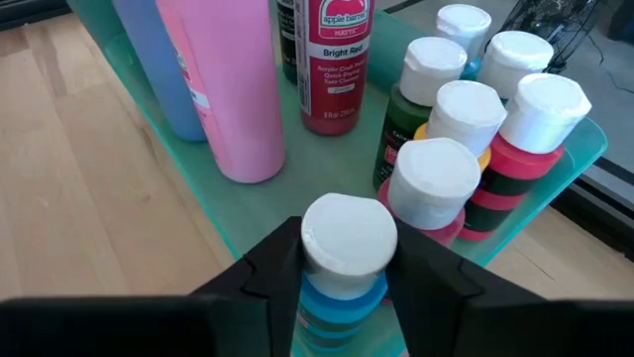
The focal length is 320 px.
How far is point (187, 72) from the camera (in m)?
0.157
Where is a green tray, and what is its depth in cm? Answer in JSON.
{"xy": [329, 165], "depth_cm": 23.4}
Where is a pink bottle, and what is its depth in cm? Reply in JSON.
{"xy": [219, 30], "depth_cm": 13.5}
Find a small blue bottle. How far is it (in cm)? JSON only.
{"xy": [176, 103], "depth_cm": 21.7}
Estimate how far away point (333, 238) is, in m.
0.088
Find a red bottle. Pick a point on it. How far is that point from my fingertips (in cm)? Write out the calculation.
Where the fingertips would meet: at (346, 231), depth ≈ 10.9 cm
Red bottle: at (333, 21), depth ≈ 17.9 cm
Forward = object depth - fingertip depth = 17.9 - 10.9 = 7.0 cm
Right of the fingertips ≈ -0.1 cm
Down from the fingertips ≈ -10.5 cm
Distance = √(forward² + right² + down²) = √(7.0² + (-0.1)² + (-10.5)²) = 12.6 cm
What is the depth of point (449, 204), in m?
0.101
